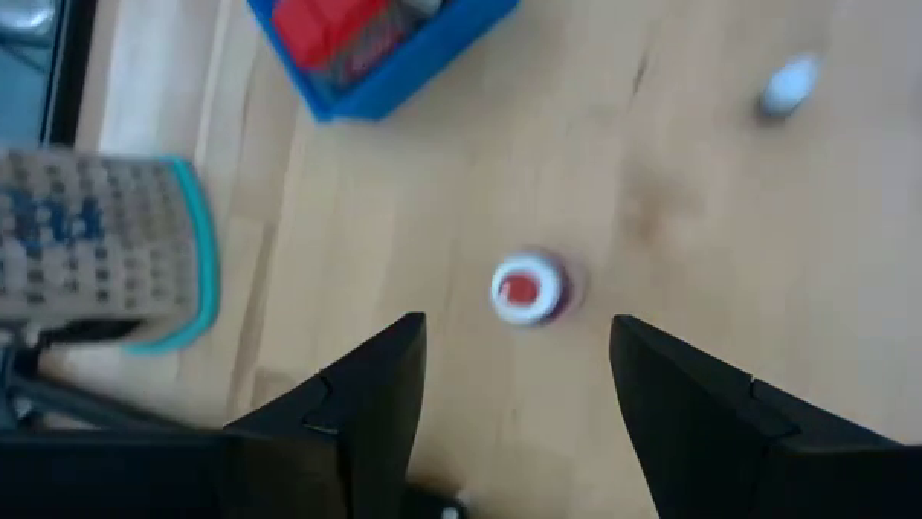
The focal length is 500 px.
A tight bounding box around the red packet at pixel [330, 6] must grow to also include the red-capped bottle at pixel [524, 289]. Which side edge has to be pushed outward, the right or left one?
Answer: right
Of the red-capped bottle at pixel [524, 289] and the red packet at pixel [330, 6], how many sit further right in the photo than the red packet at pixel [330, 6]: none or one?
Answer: one
